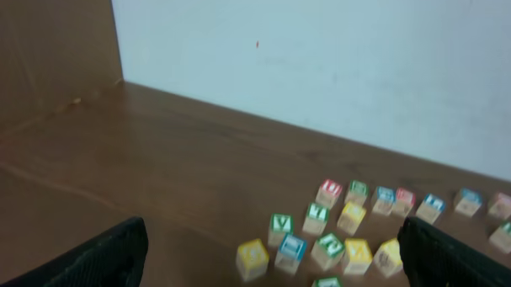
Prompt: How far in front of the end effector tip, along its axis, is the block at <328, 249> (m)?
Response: I'd say 0.181 m.

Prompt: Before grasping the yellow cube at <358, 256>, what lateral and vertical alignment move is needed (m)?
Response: The move is 0.112 m to the right and 0.222 m down.

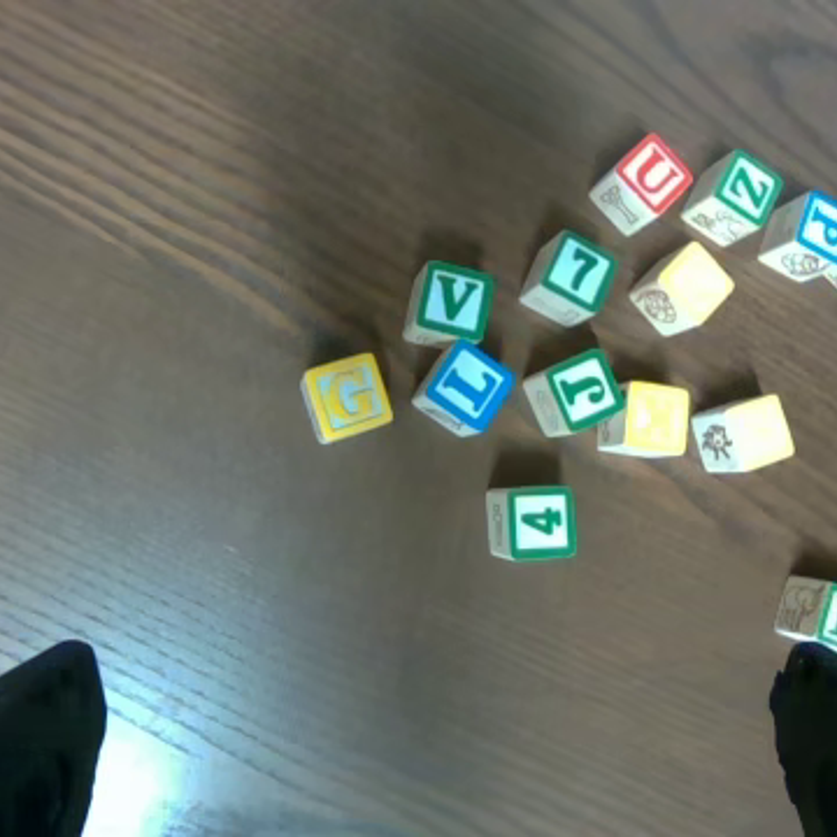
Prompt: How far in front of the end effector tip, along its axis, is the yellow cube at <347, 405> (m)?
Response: I'd say 0.209 m.

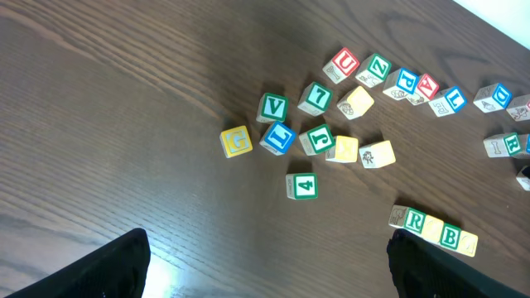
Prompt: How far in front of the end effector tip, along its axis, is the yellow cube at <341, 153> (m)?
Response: I'd say 0.231 m.

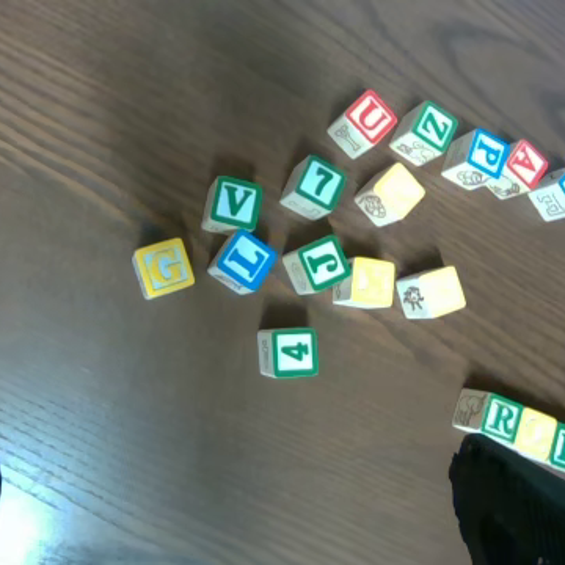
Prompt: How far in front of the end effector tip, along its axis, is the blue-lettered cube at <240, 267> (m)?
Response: I'd say 0.221 m.

